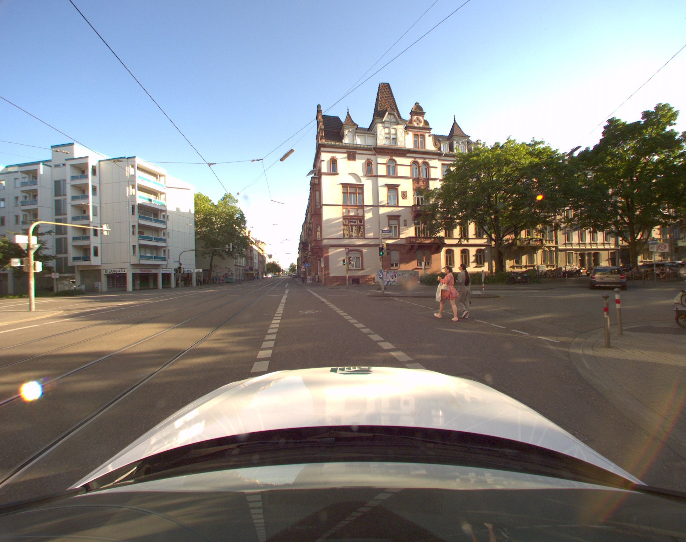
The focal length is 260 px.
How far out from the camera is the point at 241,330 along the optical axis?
7.10m

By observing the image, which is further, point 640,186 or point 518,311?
point 640,186

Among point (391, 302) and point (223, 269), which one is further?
point (223, 269)

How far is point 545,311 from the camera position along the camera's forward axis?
914 centimetres

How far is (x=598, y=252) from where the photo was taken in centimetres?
4061

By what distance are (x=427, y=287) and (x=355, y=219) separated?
515 inches

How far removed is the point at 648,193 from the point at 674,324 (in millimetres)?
24194

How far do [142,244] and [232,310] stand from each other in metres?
35.3

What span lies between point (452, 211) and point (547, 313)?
17.0m

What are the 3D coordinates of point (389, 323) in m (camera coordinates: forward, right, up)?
(7.43, 1.21, -1.56)

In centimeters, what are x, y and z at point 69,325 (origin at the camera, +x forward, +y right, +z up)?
(918, -996, -197)

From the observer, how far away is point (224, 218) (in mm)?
53370

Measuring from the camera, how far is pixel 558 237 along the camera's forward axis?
126 ft

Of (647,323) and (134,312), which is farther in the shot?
(134,312)

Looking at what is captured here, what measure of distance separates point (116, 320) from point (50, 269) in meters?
37.9

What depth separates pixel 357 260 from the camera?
32.4 m

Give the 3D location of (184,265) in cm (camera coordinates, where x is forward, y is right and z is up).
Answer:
(4455, -2839, 63)

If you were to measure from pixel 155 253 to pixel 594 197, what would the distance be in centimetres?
5403

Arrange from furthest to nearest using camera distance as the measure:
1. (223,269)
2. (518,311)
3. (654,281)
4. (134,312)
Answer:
(223,269)
(654,281)
(134,312)
(518,311)

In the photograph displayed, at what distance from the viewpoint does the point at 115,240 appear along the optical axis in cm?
3540

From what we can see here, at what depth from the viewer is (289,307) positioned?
11.5 m

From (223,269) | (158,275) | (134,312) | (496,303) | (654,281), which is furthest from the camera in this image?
(223,269)

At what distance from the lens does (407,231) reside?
33.1m
